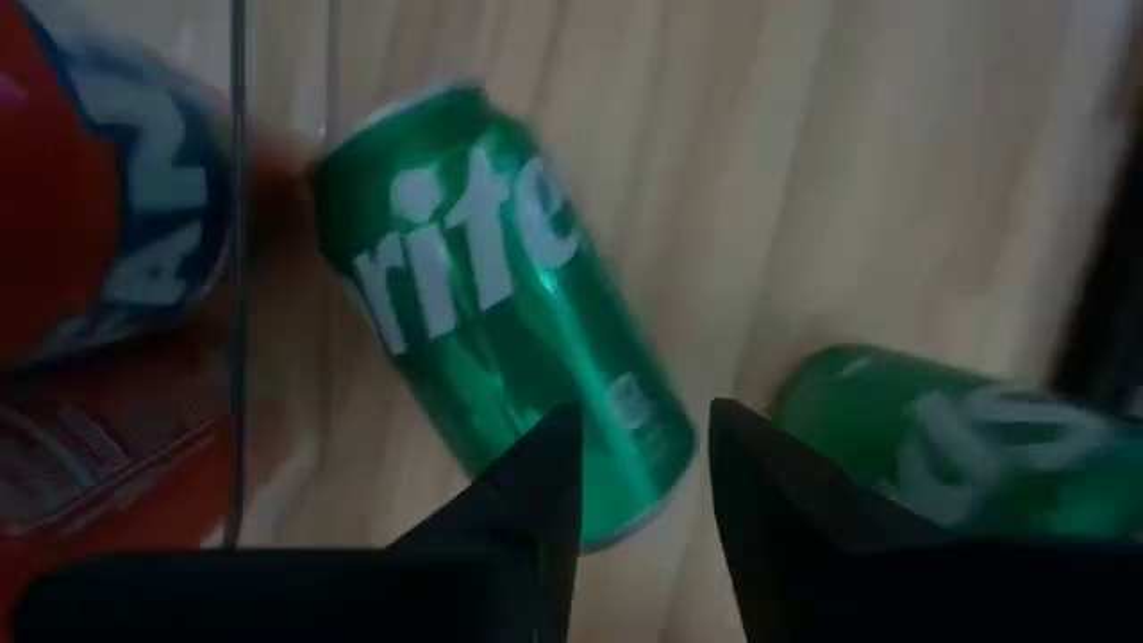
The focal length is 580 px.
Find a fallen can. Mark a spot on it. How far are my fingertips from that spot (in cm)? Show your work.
Where the fingertips would meet: pixel (634, 421), depth ≈ 10.9 cm
Fallen can: pixel (500, 306), depth ≈ 13.3 cm
Ahead = object depth − fingertip depth = 13.3 − 10.9 = 2.4 cm
Right of the fingertips ≈ -2.8 cm
Down from the fingertips ≈ -2.2 cm
Straight-line distance = √(ahead² + right² + down²) = √(2.4² + (-2.8)² + (-2.2)²) = 4.3 cm
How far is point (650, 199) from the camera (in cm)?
20.0
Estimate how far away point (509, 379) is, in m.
0.137
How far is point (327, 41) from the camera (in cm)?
17.9
